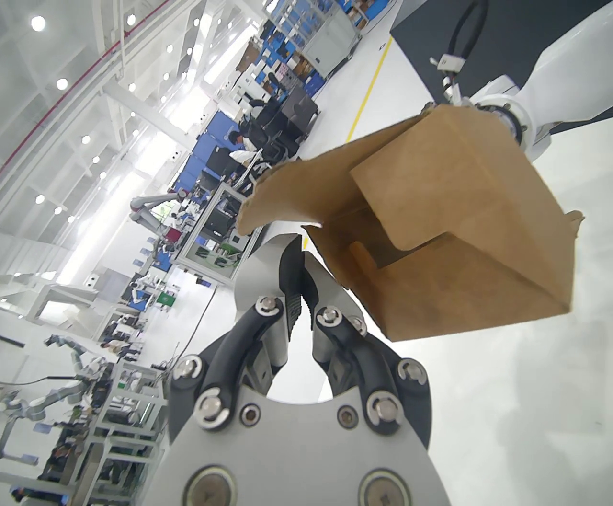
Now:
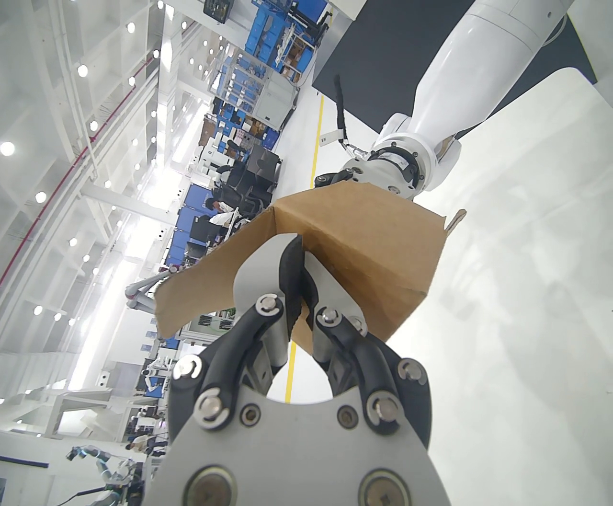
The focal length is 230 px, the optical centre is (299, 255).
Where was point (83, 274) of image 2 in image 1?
[90, 175]
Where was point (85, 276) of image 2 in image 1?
[91, 177]
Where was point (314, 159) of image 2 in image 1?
[355, 121]
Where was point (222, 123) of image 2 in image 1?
[267, 52]
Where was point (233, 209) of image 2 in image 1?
[257, 149]
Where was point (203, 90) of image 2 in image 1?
[256, 10]
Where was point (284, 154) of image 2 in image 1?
[324, 106]
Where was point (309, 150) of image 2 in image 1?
[352, 109]
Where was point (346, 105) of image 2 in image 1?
[419, 67]
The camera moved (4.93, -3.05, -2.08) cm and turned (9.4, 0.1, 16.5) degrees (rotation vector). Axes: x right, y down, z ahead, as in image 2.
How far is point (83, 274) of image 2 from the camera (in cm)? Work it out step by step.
In image 1: (90, 175)
Lens distortion: too large to triangulate
Depth by eye ~ 711.2 cm
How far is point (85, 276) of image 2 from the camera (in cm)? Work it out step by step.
In image 1: (91, 177)
Lens distortion: too large to triangulate
Depth by eye ~ 712.1 cm
